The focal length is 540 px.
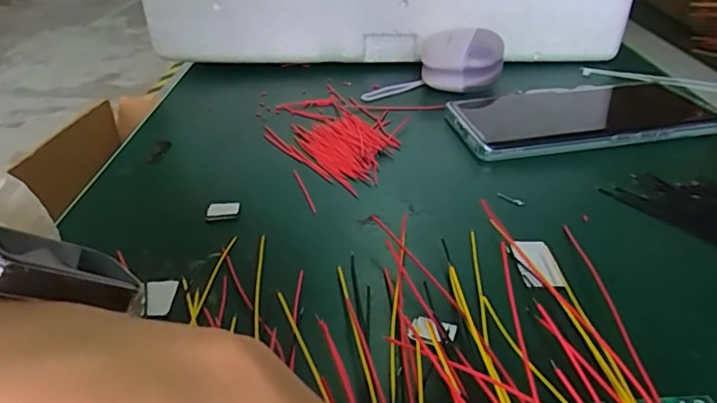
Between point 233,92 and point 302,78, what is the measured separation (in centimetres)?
5.5

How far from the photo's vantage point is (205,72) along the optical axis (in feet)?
1.451

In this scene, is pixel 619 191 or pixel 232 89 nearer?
pixel 619 191

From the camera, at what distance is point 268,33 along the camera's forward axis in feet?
1.372

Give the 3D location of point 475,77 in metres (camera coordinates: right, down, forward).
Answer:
(0.082, -0.087, 0.376)

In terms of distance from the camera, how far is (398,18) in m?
0.420

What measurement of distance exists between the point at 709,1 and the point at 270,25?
0.343 metres

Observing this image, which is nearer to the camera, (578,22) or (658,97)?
(658,97)

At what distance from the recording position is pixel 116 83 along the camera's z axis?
2.482 metres

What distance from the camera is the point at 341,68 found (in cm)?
43.4

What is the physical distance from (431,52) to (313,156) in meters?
0.151

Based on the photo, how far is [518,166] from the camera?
304mm

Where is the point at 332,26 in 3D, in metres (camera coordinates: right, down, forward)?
(-0.020, -0.136, 0.417)

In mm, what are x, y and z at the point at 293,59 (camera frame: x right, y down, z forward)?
(-52, -115, 437)

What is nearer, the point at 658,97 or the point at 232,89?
the point at 658,97

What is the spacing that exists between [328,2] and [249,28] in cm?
6.5

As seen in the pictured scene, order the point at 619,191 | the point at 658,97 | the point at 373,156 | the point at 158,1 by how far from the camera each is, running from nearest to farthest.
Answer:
the point at 619,191 < the point at 373,156 < the point at 658,97 < the point at 158,1

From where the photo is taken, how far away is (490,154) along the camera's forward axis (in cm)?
30.2

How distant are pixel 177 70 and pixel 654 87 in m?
2.517

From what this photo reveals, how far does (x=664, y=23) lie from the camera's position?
0.510 metres

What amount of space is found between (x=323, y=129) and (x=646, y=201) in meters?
0.185

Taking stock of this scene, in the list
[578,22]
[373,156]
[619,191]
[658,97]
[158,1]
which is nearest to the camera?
[619,191]

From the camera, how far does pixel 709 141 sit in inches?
12.51
